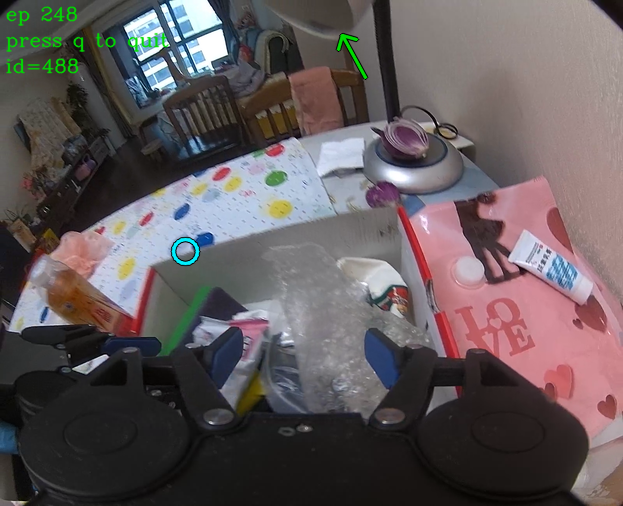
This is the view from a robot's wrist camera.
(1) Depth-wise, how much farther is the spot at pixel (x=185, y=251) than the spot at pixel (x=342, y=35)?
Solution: Estimated 244 millimetres.
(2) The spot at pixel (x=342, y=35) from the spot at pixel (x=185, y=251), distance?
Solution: approx 404 millimetres
